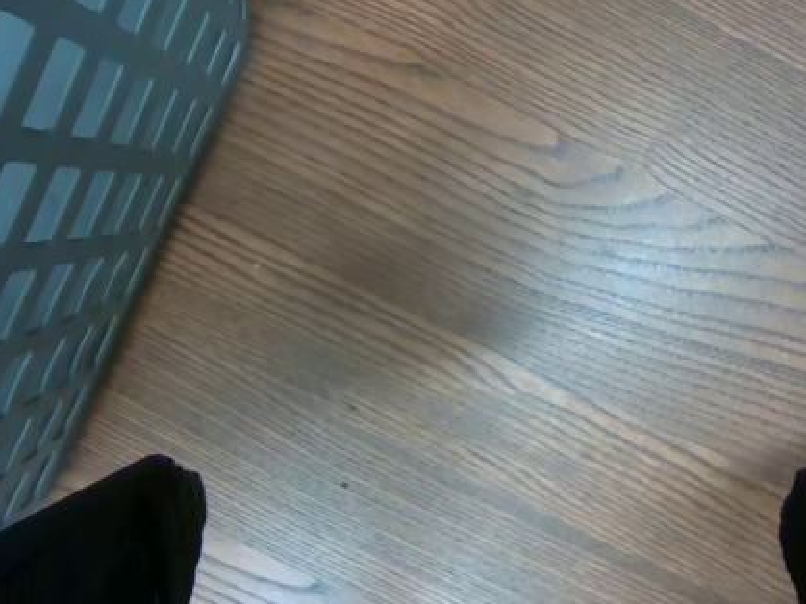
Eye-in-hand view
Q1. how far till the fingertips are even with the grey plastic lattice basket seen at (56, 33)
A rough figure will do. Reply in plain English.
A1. 11 centimeters in the pointing direction.

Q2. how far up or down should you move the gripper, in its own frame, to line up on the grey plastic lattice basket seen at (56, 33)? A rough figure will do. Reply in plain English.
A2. Nudge it 6 centimeters up.

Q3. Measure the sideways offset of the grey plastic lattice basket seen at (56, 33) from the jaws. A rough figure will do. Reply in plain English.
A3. Looks like 11 centimeters to the left.

